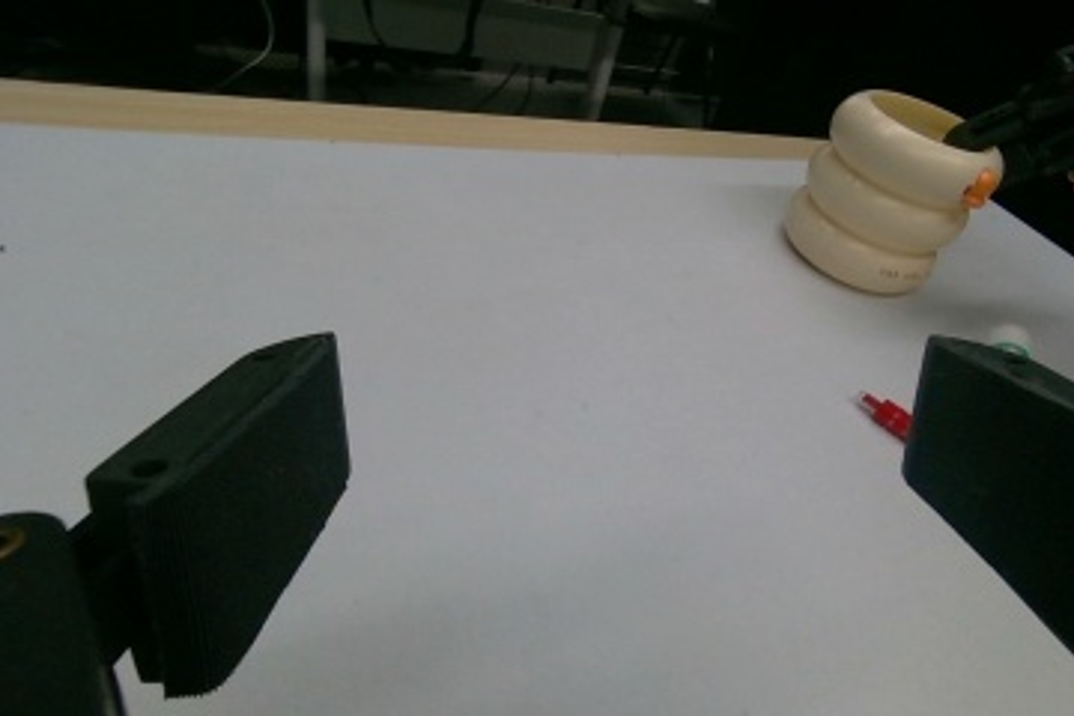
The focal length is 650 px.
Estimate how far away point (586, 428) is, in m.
0.268
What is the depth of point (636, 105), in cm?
235.1
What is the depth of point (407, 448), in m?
0.238
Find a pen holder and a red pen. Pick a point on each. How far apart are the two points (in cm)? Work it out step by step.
Pen holder: pixel (890, 195), depth ≈ 37.6 cm
Red pen: pixel (890, 416), depth ≈ 31.7 cm
Offset in the image plane ≈ 12.6 cm
Depth offset = 37.6 − 31.7 = 5.9 cm
Straight-line distance = √(offset in the image plane² + depth offset²) = √(12.6² + 5.9²) = 13.9 cm
